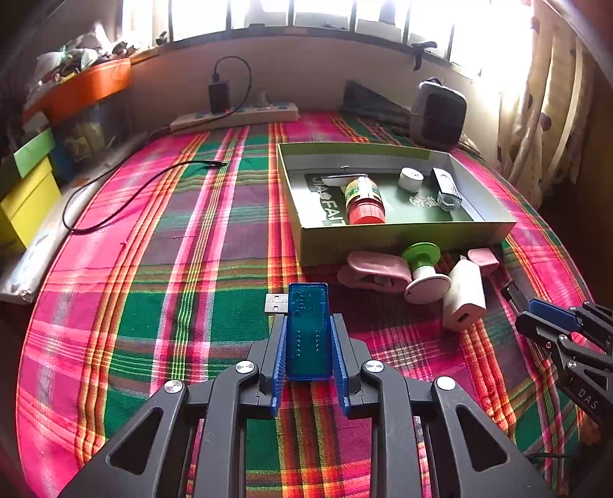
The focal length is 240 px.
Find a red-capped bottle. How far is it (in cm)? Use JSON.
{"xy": [364, 199], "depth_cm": 17.4}
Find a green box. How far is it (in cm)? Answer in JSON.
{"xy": [387, 238], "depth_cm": 15.7}
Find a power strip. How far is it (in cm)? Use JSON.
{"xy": [234, 117], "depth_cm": 37.3}
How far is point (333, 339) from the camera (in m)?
0.100
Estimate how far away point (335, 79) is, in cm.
42.5
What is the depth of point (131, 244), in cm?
17.5
